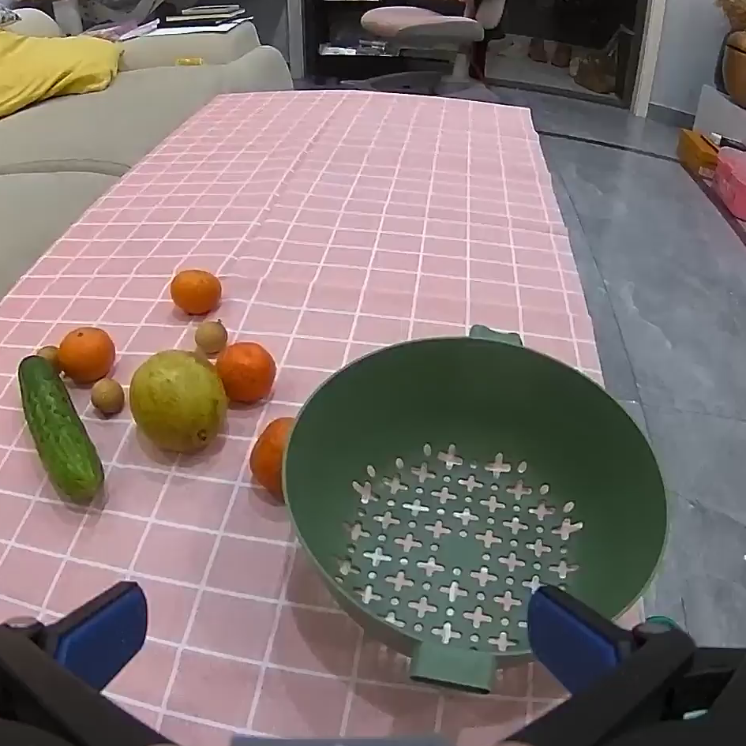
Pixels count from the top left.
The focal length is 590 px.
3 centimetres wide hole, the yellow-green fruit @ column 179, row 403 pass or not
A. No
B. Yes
A
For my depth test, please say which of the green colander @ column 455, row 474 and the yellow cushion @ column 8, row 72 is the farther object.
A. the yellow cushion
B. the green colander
A
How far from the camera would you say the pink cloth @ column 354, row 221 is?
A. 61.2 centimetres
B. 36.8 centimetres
A
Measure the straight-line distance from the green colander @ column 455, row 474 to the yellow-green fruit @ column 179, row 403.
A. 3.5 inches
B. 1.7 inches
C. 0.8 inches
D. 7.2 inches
D
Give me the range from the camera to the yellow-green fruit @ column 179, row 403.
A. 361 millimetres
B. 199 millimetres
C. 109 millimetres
A
